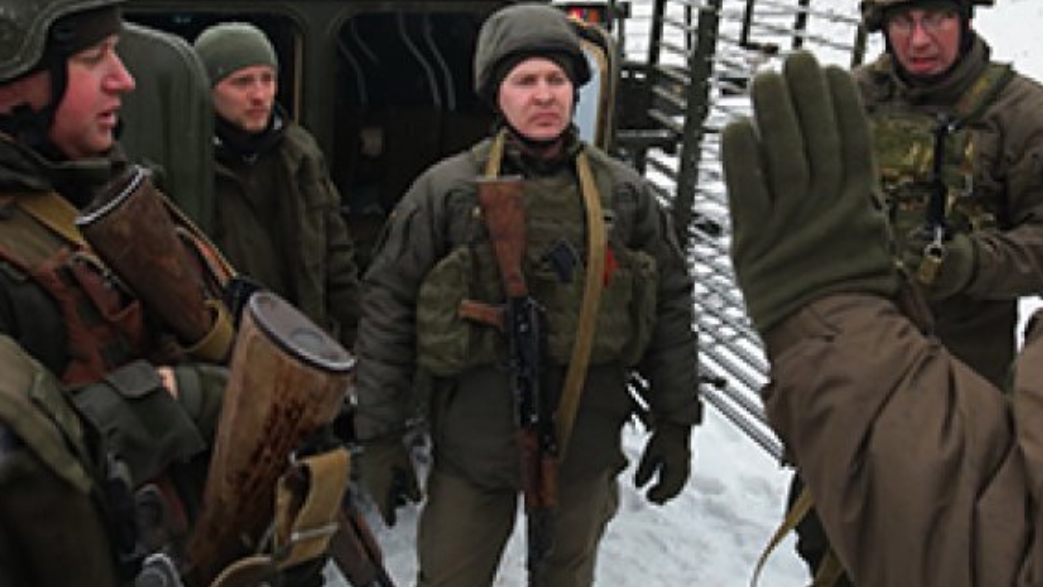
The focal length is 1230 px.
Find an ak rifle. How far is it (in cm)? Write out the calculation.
Position in the image: (525, 358)
Opposite edges: (499, 176), (538, 567)
Size in pixels = √((538 - 499)² + (567 - 176)²) = 393 px
Real size ≈ 94.1 cm
Depth = focal length × real size / size in pixels = 1230 × 94.1 / 393 = 294.5 cm
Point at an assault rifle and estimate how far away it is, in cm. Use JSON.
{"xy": [256, 386], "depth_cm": 161.2}
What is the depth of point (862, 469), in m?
1.395
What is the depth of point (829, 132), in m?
1.603
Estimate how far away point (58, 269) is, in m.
1.976
